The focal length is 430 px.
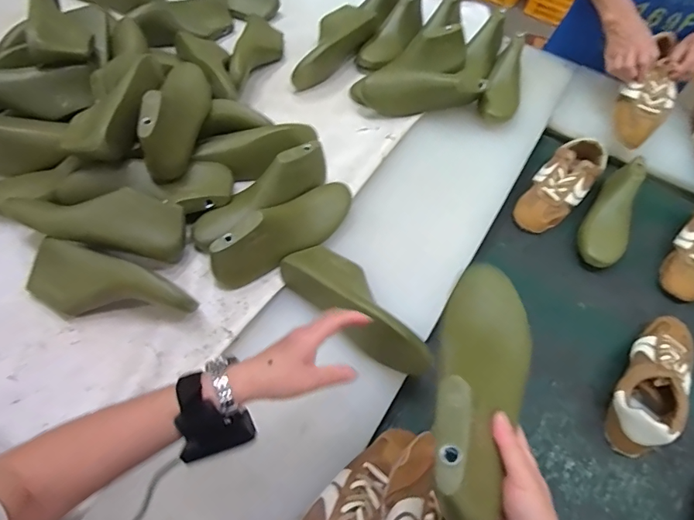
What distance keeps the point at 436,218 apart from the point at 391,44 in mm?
529

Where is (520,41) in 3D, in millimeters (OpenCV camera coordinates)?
(384, -483, 955)

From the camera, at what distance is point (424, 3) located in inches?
41.91

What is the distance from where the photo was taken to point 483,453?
1.148 ft

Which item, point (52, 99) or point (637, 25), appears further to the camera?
point (637, 25)

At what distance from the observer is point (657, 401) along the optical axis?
0.66m

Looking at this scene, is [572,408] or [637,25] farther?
[637,25]

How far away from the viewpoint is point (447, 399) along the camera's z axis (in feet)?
1.17

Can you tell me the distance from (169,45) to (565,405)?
1.04 meters

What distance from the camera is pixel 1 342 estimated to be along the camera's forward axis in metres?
0.59

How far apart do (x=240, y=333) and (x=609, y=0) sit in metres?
1.03

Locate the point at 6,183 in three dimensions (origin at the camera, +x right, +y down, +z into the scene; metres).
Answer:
(-0.543, -0.122, 0.689)

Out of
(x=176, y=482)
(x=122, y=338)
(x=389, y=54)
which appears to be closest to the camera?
(x=176, y=482)

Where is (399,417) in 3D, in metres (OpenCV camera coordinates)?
(0.078, 0.236, 0.648)

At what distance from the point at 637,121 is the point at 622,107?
45 millimetres

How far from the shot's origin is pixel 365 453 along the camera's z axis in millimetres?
540

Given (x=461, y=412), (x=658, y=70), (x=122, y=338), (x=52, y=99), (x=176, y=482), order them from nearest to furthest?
(x=461, y=412), (x=176, y=482), (x=122, y=338), (x=52, y=99), (x=658, y=70)

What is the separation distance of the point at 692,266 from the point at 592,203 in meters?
0.20

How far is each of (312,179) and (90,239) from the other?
0.36 metres

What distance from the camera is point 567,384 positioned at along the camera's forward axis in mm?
688

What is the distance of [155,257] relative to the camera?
672 mm

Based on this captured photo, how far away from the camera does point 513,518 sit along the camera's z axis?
1.140ft

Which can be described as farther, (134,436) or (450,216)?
(450,216)
